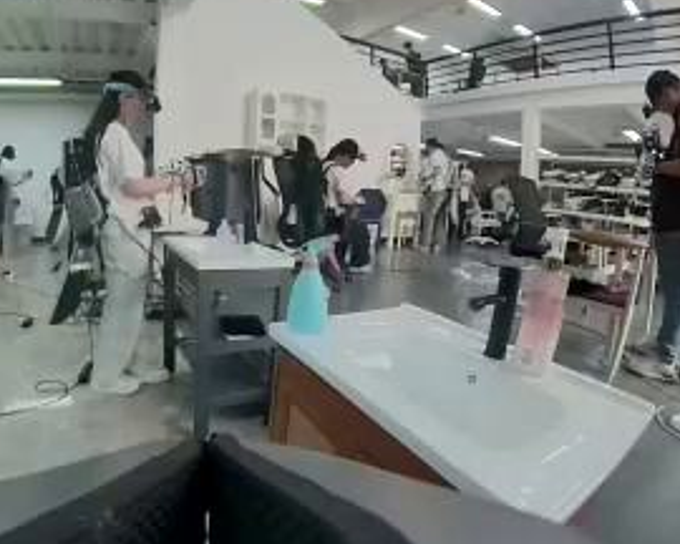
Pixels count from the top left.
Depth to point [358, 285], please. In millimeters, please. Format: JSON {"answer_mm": 3487}
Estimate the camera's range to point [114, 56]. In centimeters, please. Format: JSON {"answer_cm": 413.0}
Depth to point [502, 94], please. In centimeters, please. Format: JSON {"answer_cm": 667.5}
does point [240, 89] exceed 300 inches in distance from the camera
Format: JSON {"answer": false}
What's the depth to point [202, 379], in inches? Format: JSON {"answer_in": 58.4}
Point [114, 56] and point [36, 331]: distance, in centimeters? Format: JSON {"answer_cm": 410.8}
